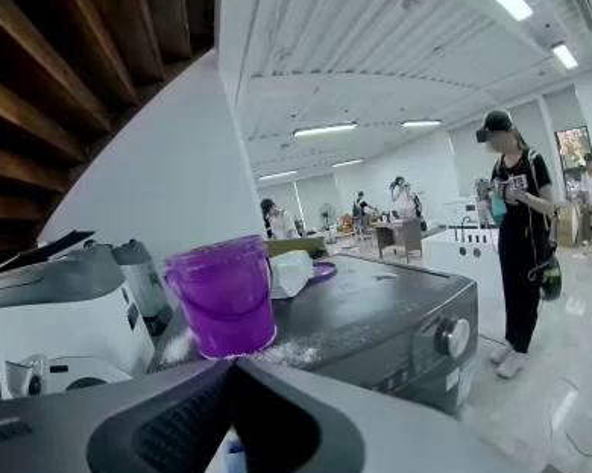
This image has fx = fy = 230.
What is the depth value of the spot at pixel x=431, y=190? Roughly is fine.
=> 4.5 m
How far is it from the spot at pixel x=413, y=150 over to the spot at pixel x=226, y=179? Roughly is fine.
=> 4.5 m
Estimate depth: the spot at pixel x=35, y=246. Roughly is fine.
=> 1.0 m
